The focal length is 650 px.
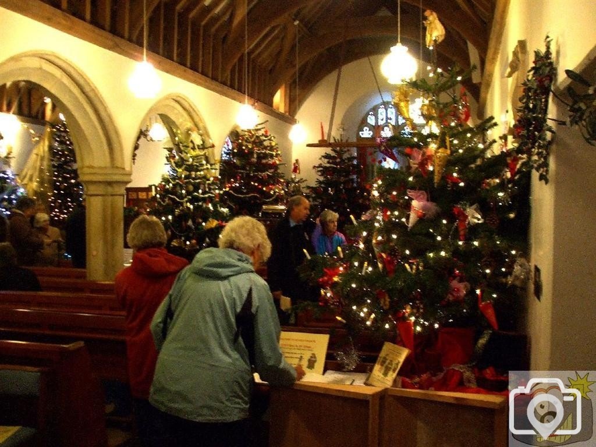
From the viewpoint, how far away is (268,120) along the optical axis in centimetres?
1243

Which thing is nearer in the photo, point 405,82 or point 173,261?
point 173,261

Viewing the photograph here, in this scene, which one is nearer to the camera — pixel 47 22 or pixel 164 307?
pixel 164 307

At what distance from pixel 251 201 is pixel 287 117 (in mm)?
4928

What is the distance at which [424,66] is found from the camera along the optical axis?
15.0 m

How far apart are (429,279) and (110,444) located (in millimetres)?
2130

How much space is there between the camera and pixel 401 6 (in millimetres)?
14156

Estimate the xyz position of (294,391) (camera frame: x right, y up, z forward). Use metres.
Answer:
(-0.01, -0.70, 2.68)

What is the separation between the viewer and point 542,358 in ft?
9.42

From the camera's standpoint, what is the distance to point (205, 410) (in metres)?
2.36

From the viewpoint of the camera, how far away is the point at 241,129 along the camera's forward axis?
11.2m

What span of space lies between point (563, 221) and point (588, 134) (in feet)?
2.11

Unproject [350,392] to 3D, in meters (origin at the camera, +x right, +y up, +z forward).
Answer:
(0.21, -0.67, 2.58)

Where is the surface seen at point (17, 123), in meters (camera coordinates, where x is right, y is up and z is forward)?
(-5.34, 1.91, 12.30)

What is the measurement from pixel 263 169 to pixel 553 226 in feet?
28.3

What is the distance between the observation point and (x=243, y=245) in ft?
8.38

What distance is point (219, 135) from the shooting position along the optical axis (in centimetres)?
1138

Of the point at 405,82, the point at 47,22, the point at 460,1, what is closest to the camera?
the point at 405,82

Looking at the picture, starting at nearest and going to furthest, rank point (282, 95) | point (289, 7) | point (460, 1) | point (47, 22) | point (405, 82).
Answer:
point (405, 82), point (47, 22), point (460, 1), point (289, 7), point (282, 95)

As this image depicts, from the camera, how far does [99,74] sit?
25.3ft

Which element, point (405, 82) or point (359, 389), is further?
point (405, 82)

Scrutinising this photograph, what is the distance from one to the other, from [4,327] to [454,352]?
3.16 metres

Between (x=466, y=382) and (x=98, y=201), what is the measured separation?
6027mm
